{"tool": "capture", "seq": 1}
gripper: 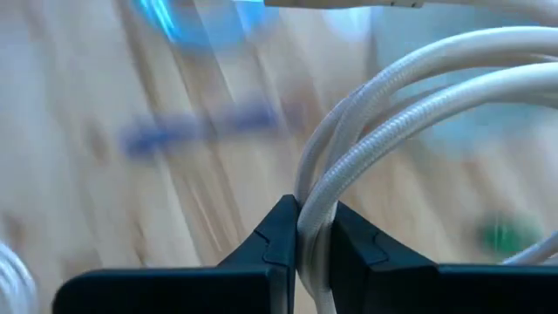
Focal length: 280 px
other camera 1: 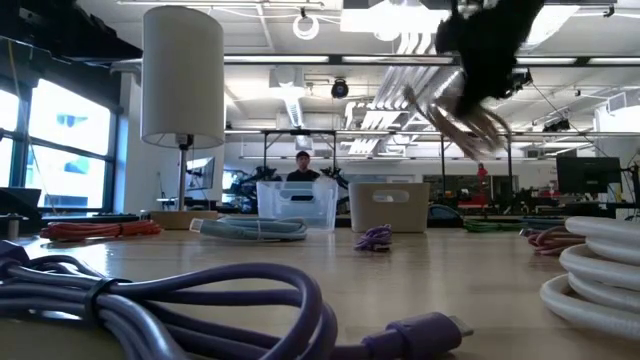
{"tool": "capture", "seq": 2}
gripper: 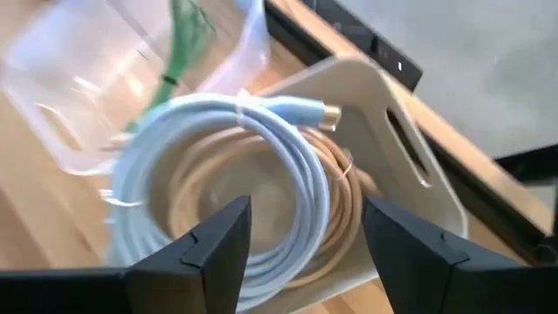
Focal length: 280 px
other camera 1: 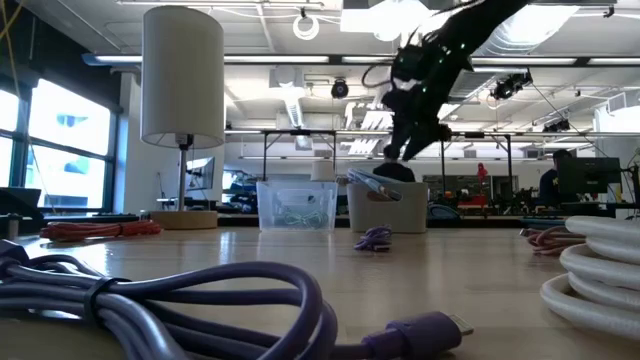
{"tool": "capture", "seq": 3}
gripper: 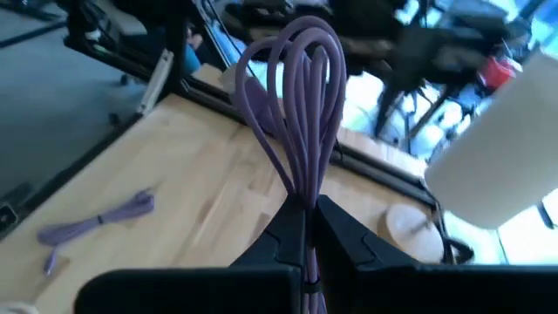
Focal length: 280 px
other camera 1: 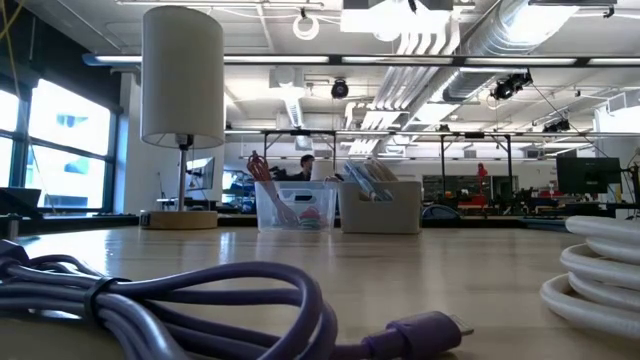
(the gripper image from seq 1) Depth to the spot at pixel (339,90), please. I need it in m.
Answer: 0.313 m
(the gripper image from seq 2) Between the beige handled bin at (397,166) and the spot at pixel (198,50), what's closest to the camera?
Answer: the beige handled bin at (397,166)
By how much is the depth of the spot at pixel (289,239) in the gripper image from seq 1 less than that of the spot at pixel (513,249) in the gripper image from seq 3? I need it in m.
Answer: 2.062 m
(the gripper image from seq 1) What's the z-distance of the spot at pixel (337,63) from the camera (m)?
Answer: 0.321 m
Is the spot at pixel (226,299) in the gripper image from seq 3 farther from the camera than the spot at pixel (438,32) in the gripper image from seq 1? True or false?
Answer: false
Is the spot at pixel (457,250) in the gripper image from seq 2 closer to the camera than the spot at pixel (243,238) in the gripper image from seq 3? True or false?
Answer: true
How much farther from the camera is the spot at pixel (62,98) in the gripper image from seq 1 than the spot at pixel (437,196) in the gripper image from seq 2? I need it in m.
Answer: 0.158 m
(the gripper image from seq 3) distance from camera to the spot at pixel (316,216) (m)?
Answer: 0.089 m
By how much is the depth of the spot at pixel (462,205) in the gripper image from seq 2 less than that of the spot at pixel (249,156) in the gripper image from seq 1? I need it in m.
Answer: 0.073 m
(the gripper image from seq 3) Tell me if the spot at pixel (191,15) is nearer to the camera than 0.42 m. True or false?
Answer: false
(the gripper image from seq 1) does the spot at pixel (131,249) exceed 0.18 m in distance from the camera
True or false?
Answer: true
